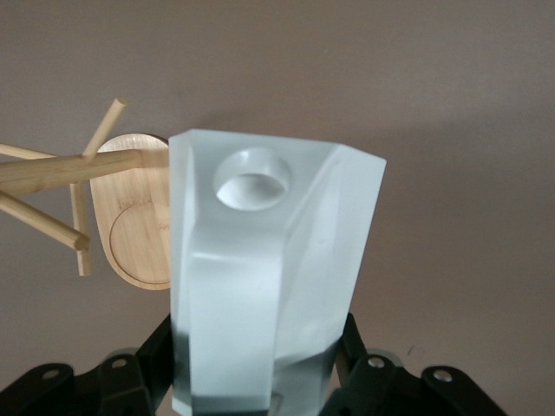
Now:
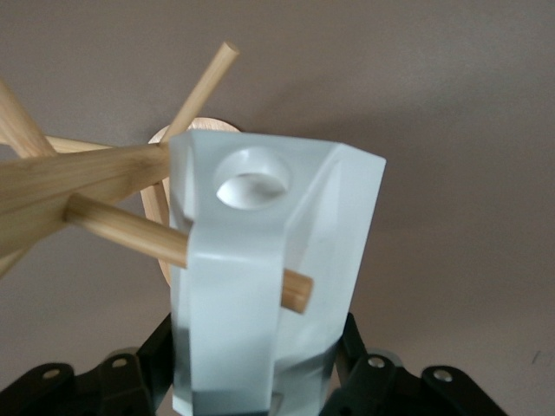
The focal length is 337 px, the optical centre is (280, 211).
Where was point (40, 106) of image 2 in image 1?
[18, 114]
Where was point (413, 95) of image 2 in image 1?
[308, 129]
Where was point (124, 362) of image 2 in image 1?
on the gripper
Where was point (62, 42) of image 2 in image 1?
[39, 68]
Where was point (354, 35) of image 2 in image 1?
[262, 80]
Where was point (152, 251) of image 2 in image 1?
[19, 217]
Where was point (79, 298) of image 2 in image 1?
[38, 267]
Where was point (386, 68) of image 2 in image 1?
[287, 107]
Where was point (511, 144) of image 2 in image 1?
[387, 173]
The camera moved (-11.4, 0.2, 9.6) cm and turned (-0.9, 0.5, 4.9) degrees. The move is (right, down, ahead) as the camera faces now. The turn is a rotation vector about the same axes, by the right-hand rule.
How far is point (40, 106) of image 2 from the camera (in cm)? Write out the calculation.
In image 1: (18, 114)
Lens distortion: small
With the camera's turn undone = (18, 114) rotated by (0.9, -0.5, -4.9) degrees = (4, 131)
Disparity in x = 4 − 40 = -36 px
Pixels from centre = 4 − 280 = -276 px
Depth = (focal length × move right − pixels from centre × move ahead) / disparity = (337 × (-11.4) − (-276) × 9.6) / (-36) = (-3841.8 − (-2649.6)) / (-36) = -1192.2 / (-36) = 33.1 cm
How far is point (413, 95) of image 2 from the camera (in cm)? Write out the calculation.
In image 1: (308, 129)
Lens distortion: small
With the camera's turn undone = (308, 129) rotated by (0.9, -0.5, -4.9) degrees = (298, 121)
Disparity in x = 298 − 413 = -115 px
Pixels from centre = 298 − 280 = 18 px
Depth = (focal length × move right − pixels from centre × move ahead) / disparity = (337 × (-11.4) − 18 × 9.6) / (-115) = (-3841.8 − 172.8) / (-115) = -4014.6 / (-115) = 34.9 cm
